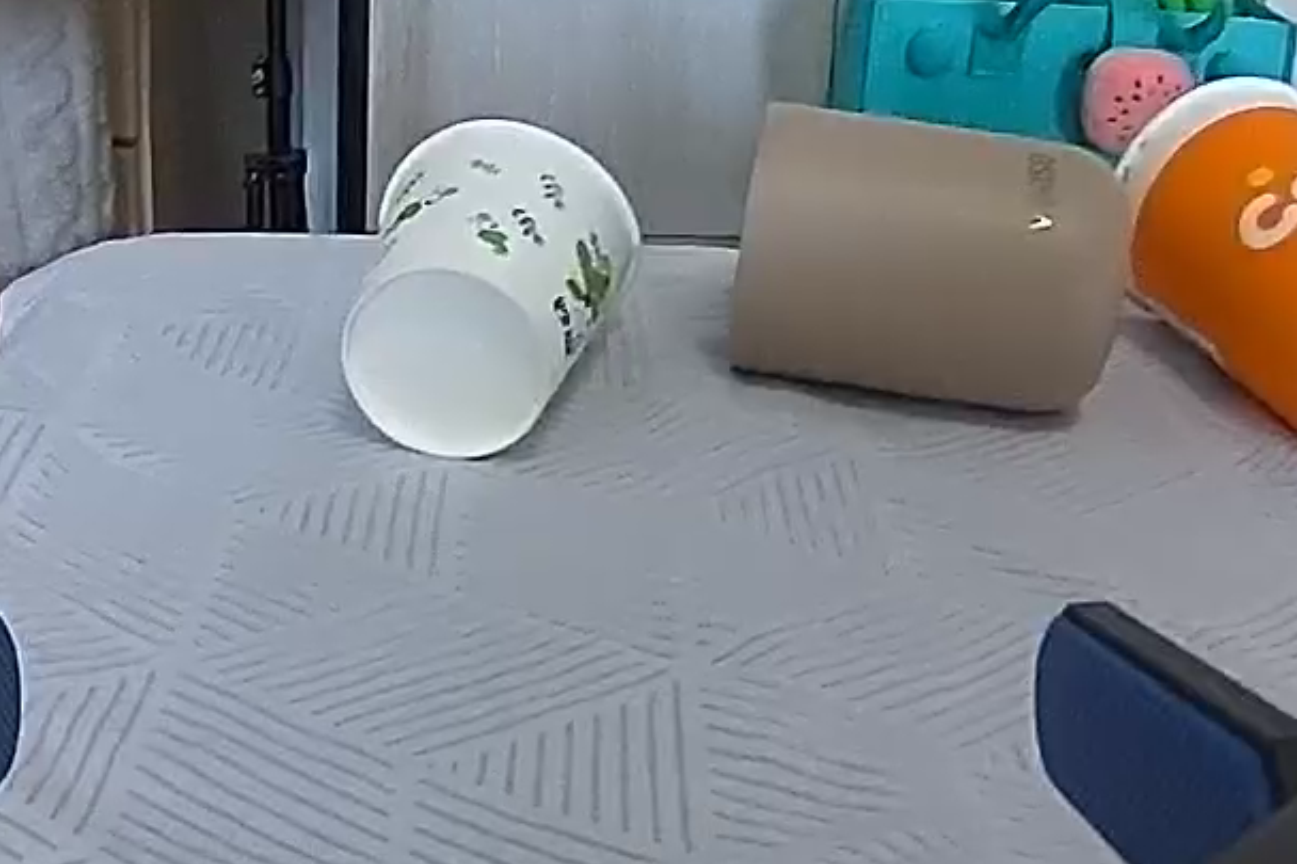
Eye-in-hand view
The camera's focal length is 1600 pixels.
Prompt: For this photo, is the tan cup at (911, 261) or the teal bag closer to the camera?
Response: The tan cup, by the look of it.

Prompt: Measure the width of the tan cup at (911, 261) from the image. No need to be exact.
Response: That'd be about 7 cm.

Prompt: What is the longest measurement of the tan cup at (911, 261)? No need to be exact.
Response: It's about 10 cm long.

